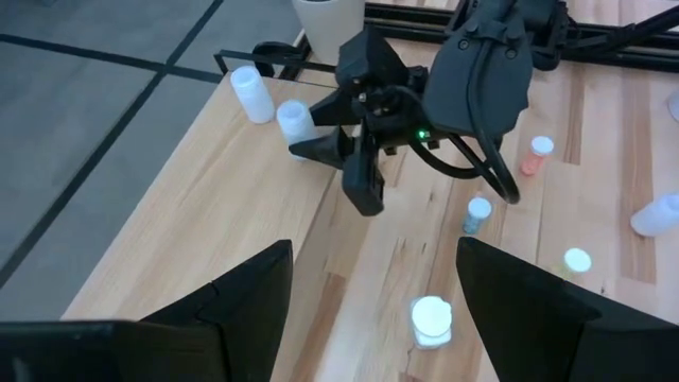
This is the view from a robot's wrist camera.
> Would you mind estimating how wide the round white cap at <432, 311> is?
About 0.039 m across.
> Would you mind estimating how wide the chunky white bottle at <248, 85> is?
About 0.033 m across.
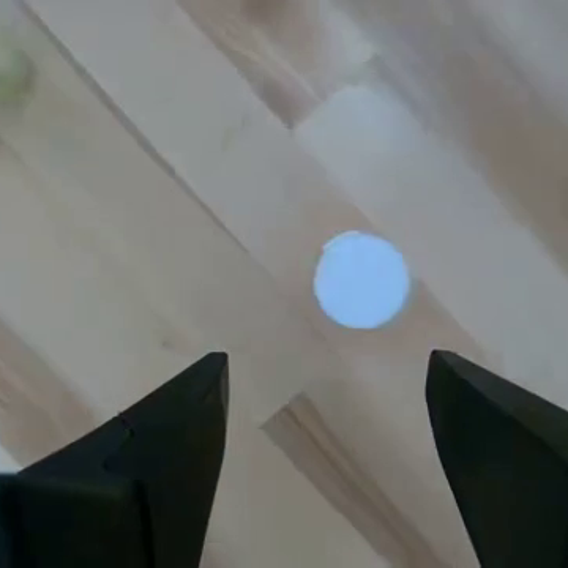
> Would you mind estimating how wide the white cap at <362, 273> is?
About 0.026 m across.
